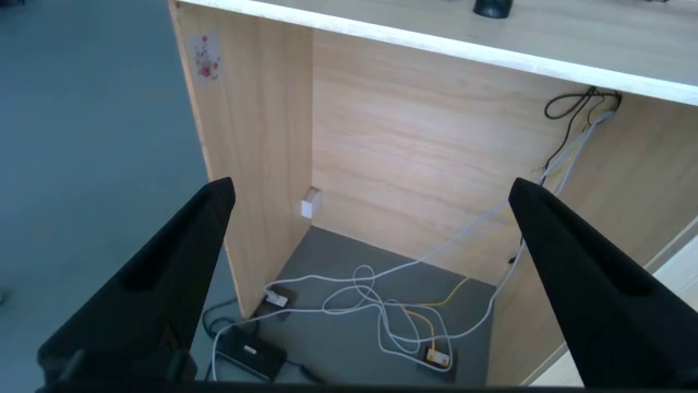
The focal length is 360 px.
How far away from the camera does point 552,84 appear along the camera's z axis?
843 millimetres

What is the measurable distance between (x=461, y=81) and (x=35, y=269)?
1.586 m

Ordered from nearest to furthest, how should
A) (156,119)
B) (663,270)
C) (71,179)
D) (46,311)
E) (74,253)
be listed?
(663,270) → (46,311) → (74,253) → (71,179) → (156,119)

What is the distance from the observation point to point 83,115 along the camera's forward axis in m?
1.928

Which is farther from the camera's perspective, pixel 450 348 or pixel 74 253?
pixel 74 253

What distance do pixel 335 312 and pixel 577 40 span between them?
1012 mm

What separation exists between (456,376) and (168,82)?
6.869 ft

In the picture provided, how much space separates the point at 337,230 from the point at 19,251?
1211mm

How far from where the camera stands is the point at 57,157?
172.0cm

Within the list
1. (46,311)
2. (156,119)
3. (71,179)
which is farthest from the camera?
(156,119)

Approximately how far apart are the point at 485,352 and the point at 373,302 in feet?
1.260

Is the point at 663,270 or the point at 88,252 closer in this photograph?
the point at 663,270

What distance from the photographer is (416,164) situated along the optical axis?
3.598 ft

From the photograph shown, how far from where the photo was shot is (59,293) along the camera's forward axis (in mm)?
1253

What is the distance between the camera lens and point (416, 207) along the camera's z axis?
1209mm

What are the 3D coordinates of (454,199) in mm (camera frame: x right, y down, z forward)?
(328, -3, 1137)

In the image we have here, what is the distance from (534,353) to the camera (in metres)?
0.834

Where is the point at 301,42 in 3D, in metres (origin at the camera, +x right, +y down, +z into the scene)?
(-0.120, -0.392, 0.895)

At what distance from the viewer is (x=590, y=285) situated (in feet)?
0.292

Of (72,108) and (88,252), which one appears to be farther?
(72,108)

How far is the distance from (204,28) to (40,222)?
139.9 cm

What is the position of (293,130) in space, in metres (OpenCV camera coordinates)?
(-0.156, -0.195, 1.011)

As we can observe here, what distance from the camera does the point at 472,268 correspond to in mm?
1301
